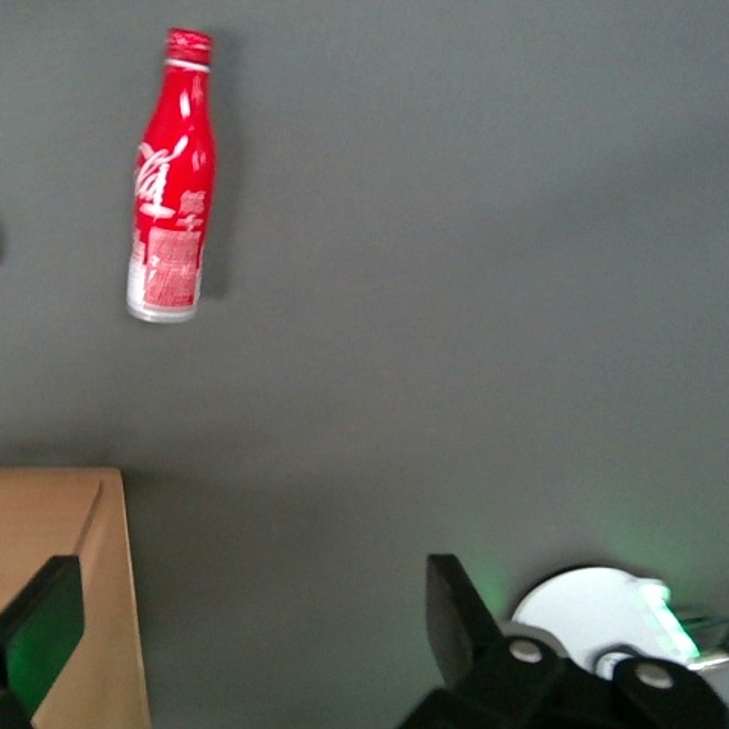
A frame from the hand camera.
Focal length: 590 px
I need the width of the bottle. Use m.
Answer:
0.047 m
How long is the bottle at its longest point, in m?
Answer:
0.175 m
